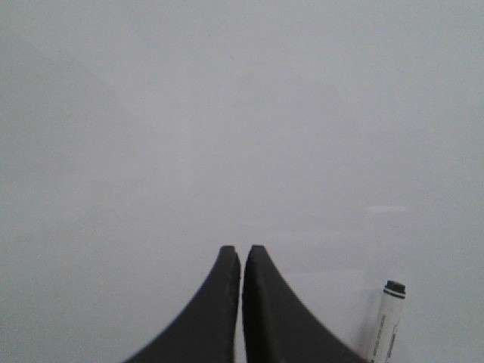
the marker located at (394, 291) left-right offset (millimetres; count right as positive): 111
